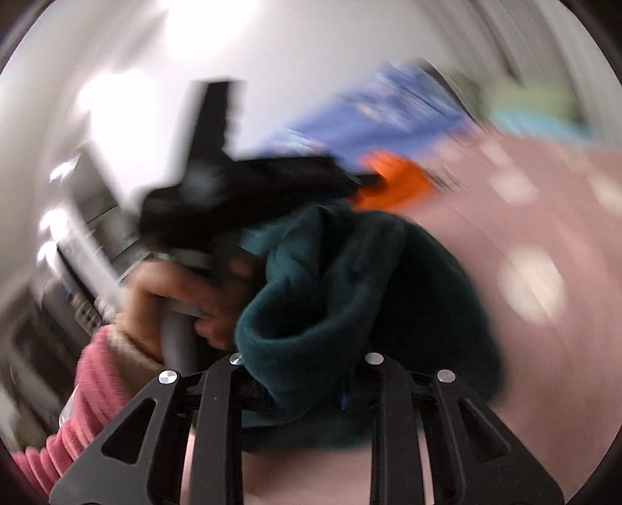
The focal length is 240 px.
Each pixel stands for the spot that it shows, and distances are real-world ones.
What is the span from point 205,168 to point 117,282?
10.883 ft

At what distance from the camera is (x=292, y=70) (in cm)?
107.3

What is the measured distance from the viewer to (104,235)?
2674 mm

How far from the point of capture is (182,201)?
92 millimetres

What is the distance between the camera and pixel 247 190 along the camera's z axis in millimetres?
98

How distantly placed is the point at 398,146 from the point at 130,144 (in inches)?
76.52

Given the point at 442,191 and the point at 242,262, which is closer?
the point at 242,262

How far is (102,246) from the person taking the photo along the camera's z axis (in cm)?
257.2

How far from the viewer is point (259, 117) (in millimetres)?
1219

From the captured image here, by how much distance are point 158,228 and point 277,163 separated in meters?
0.061

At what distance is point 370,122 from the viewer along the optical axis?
0.989 m

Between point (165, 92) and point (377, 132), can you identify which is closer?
point (377, 132)

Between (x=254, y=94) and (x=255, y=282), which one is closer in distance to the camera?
(x=255, y=282)

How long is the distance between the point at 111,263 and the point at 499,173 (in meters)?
3.969

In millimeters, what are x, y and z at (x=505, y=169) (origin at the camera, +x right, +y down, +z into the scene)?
(479, -205, 403)

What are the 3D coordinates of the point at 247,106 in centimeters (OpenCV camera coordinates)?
(-35.3, -87.9, 119.5)

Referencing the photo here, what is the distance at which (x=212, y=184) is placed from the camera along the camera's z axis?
9.6cm

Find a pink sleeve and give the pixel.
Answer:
(89, 400)

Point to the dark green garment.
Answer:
(350, 295)
